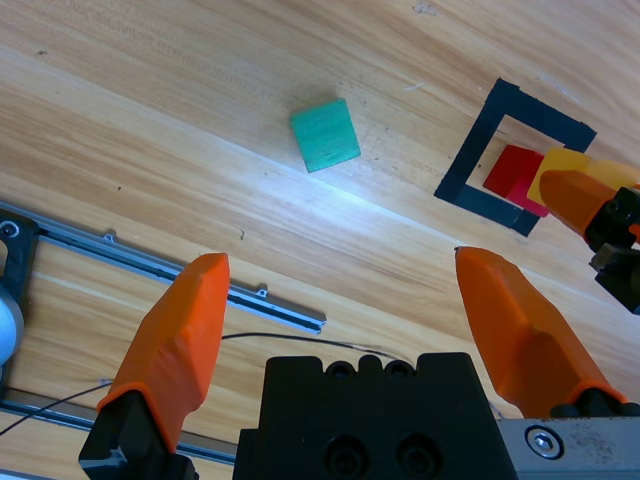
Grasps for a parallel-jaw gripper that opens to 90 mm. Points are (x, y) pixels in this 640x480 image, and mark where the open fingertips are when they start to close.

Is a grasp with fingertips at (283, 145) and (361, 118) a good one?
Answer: Yes

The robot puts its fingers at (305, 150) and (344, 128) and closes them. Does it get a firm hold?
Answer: No

